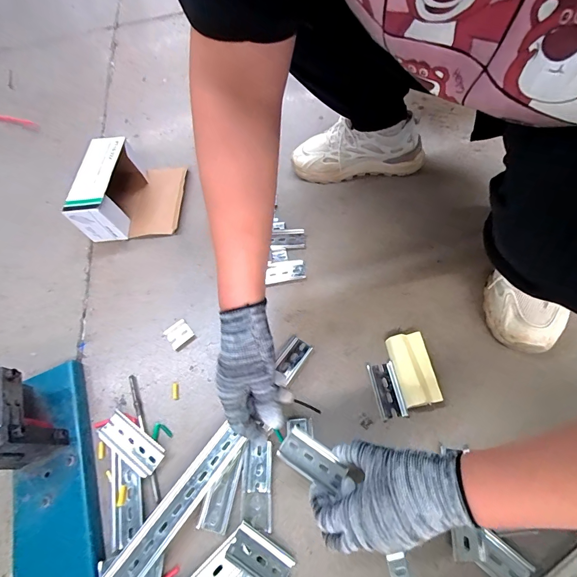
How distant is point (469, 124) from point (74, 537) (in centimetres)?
91.2

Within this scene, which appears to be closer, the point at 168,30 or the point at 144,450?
the point at 144,450

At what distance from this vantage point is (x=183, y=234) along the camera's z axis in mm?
594

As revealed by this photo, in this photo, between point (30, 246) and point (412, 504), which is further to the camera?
point (30, 246)

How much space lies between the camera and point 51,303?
554mm

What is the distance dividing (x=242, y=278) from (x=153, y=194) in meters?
0.442

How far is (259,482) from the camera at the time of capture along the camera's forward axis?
39.9 cm

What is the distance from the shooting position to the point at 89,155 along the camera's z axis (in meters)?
0.596

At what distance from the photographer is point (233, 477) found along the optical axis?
1.334 ft

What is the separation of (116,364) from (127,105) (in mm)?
678

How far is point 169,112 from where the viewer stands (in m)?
0.790

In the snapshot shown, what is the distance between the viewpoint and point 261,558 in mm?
362

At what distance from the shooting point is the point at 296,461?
370 millimetres

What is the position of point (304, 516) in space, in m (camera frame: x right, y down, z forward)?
(0.021, 0.263, 0.385)

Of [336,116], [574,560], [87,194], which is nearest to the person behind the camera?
[574,560]

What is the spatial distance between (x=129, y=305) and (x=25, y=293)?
0.618 feet

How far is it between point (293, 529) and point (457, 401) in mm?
253

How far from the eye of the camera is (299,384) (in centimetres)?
44.9

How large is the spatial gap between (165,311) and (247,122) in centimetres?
33.9

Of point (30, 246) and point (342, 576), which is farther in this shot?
point (30, 246)

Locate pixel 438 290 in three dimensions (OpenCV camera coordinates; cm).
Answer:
(23.5, 0.2, 49.1)

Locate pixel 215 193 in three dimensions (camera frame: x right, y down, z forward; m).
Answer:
(-0.068, -0.092, 0.307)

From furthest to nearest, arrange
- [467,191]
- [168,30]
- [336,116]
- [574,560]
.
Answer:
[168,30], [336,116], [467,191], [574,560]
